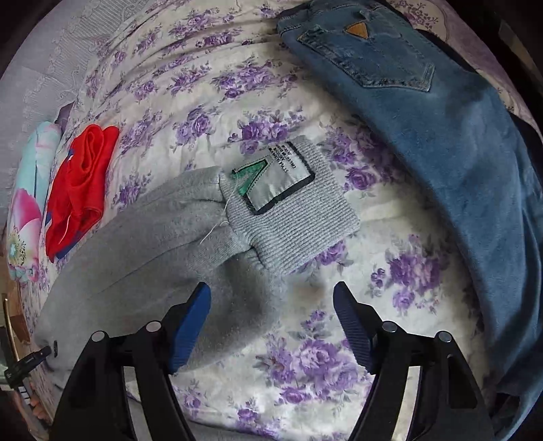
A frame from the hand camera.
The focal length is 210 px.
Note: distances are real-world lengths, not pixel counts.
Let me check the distance from point 375,134 to point 217,198. About 13 centimetres
camera to point 217,198 distance pls About 13 centimetres
Looking at this photo, what's the depth of point 309,118? About 15 centimetres
